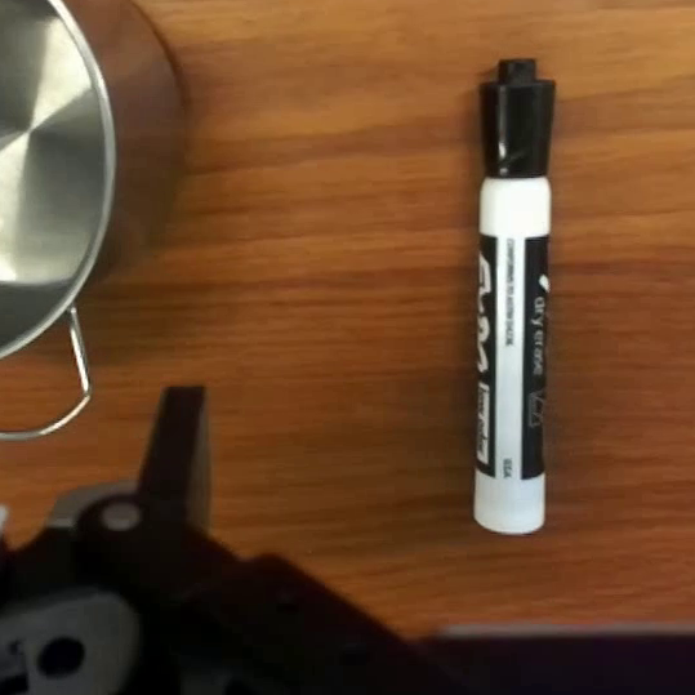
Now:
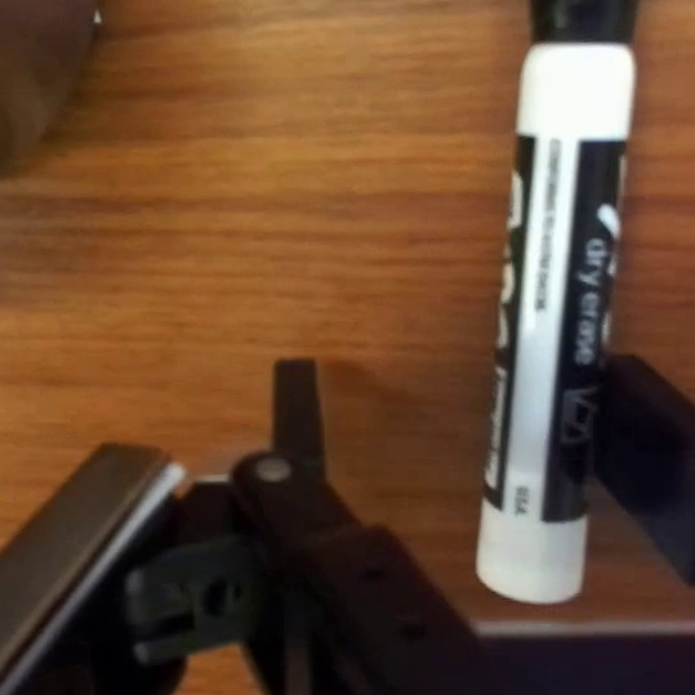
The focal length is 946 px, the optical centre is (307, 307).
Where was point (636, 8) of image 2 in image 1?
[548, 152]
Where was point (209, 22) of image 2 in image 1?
[258, 161]
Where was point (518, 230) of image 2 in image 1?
[489, 294]
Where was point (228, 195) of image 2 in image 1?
[276, 277]
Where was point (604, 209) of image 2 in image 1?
[541, 278]
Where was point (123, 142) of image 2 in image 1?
[197, 244]
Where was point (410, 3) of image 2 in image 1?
[398, 146]
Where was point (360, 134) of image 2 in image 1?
[367, 232]
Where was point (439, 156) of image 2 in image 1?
[421, 245]
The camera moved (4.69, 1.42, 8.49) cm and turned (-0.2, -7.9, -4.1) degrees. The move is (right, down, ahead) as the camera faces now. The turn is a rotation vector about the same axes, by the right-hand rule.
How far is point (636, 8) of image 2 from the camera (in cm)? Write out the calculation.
Match in image 1: (548, 152)
Lens distortion: small
Corrected for the turn = (548, 152) rotated by (0.2, 7.9, 4.1) degrees = (704, 164)
Parallax in y = 164 - 8 = 156 px
Pixels from centre = 164 - 307 = -143 px
Depth = (focal length * move down - pixels from centre * move ahead) / parallax = (946 * 1.42 - (-143) * 8.49) / 156 = (1343.32 - (-1214.07)) / 156 = 2557.39 / 156 = 16.4 cm
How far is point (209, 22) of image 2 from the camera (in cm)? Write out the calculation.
Match in image 1: (258, 161)
Lens distortion: small
Corrected for the turn = (258, 161) rotated by (0.2, 7.9, 4.1) degrees = (399, 159)
Parallax in x = 399 - 209 = 190 px
Pixels from centre = 399 - 307 = 92 px
Depth = (focal length * move right - pixels from centre * move ahead) / parallax = (946 * 4.69 - 92 * 8.49) / 190 = (4436.74 - 781.08) / 190 = 3655.66 / 190 = 19.2 cm
